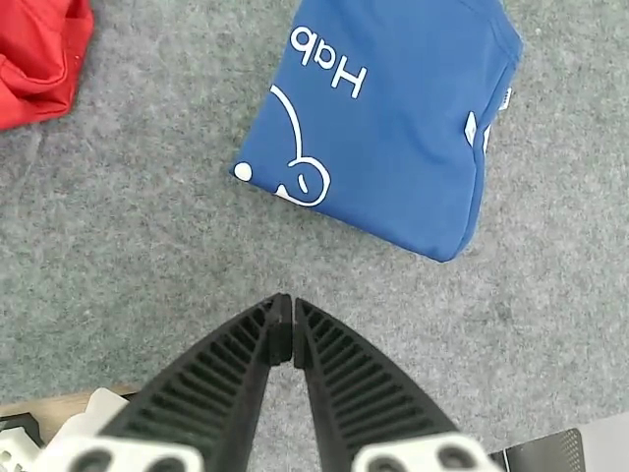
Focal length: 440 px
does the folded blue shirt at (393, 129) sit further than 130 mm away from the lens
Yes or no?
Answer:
Yes
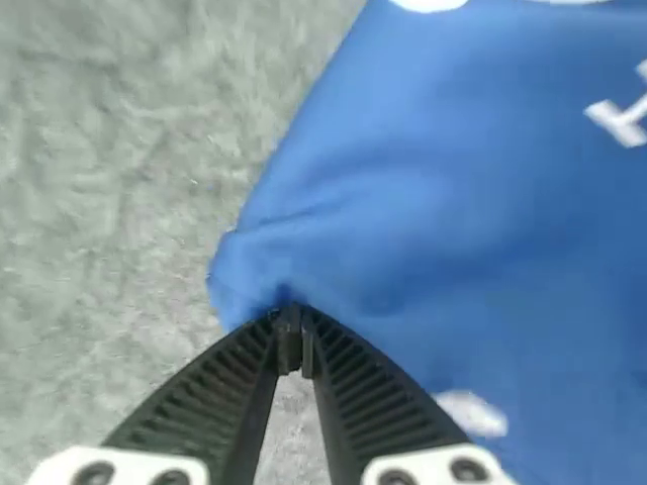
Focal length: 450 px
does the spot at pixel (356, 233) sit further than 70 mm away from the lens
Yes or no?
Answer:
Yes
